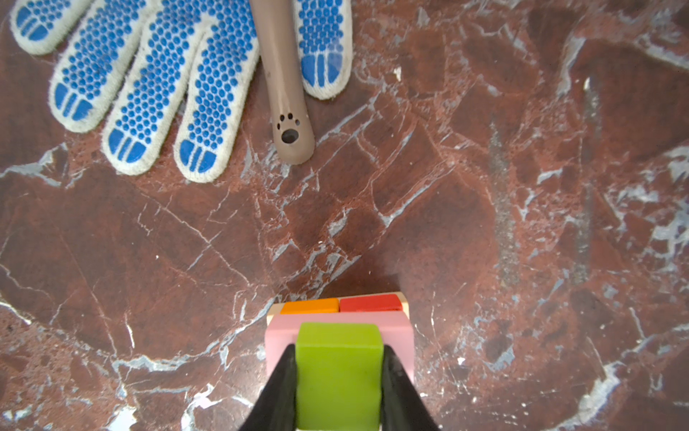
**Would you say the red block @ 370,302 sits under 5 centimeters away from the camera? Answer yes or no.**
no

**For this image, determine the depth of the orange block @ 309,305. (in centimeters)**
Roughly 11.9 centimeters.

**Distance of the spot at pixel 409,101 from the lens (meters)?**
Close to 0.133 meters.

